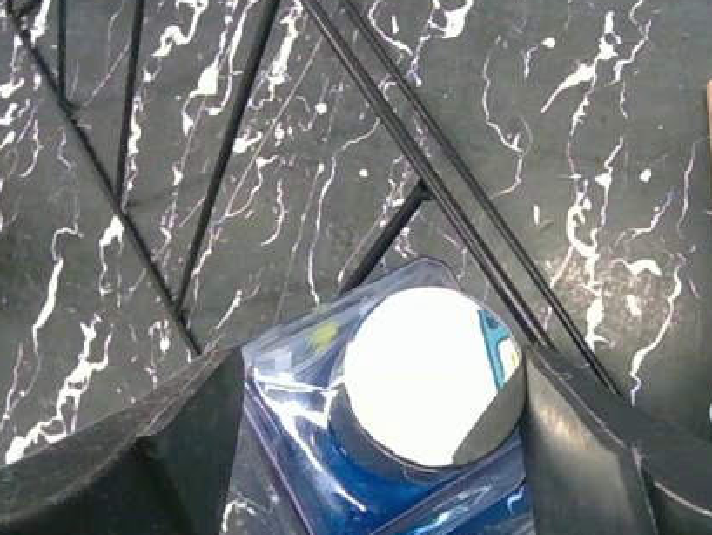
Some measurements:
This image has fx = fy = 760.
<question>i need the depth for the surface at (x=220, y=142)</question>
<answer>0.471 m.</answer>
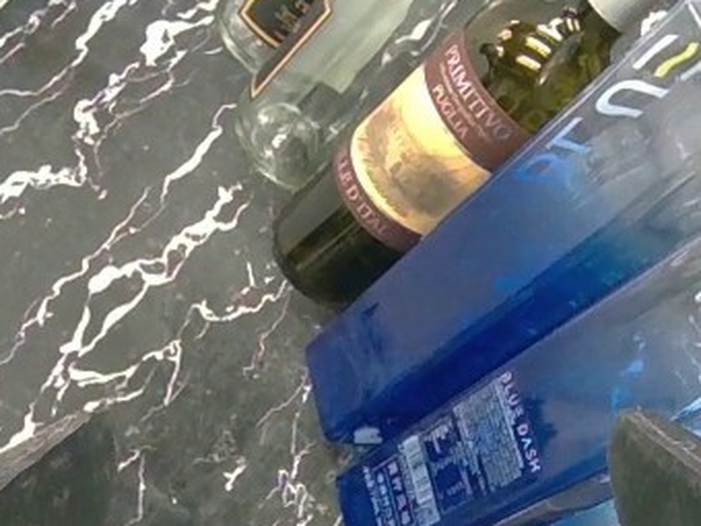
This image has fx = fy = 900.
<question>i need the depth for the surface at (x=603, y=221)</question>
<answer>0.328 m.</answer>
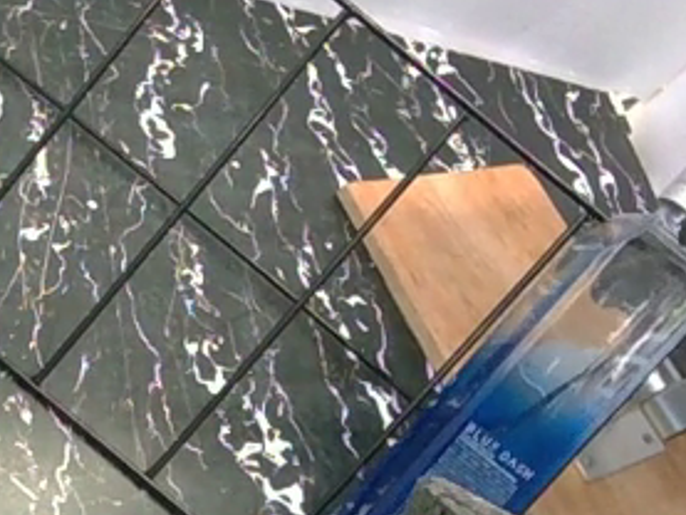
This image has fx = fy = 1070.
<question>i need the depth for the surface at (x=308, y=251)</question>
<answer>0.793 m.</answer>
